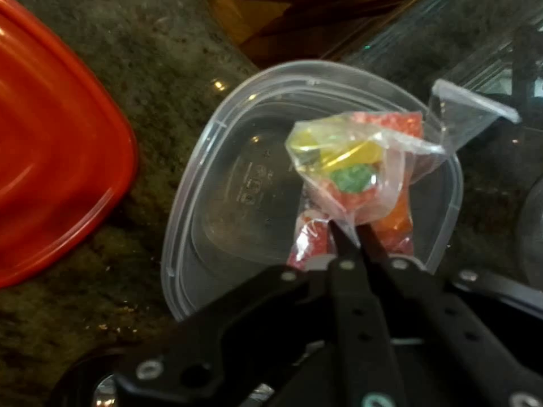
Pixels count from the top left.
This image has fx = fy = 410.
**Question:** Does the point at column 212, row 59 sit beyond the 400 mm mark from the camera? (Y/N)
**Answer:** N

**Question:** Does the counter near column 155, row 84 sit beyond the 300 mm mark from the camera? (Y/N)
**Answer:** N

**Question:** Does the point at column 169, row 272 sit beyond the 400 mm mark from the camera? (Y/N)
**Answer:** N

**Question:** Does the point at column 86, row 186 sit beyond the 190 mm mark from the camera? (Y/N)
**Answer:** Y

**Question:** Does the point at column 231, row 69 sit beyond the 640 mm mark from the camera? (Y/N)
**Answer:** N

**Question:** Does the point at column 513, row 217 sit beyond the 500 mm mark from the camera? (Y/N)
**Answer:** N

